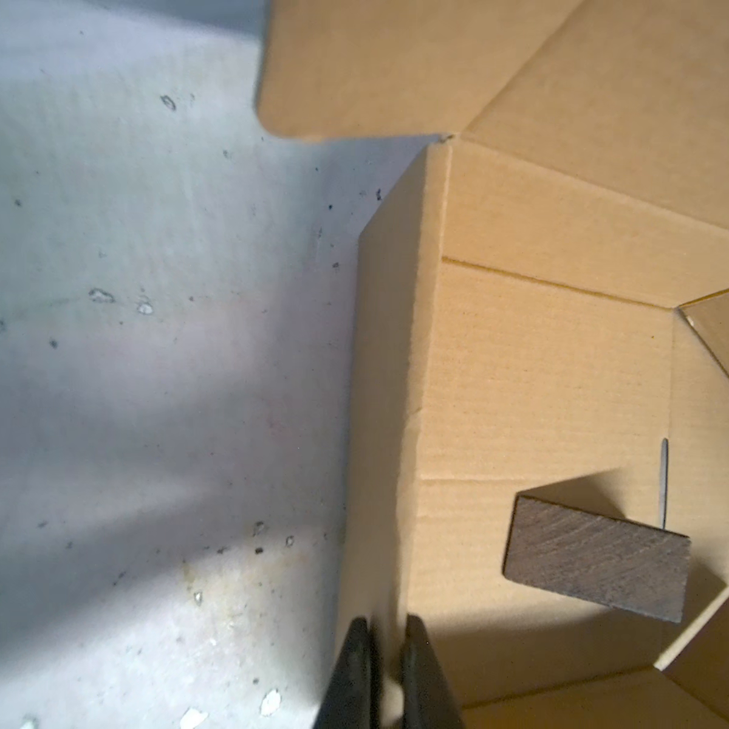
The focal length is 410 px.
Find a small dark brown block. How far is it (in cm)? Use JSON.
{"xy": [619, 563], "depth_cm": 16.8}
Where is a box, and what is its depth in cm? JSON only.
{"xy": [603, 320], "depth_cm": 18.3}
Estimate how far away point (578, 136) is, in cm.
8.2
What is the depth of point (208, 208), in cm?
11.0
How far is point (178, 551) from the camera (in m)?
0.11
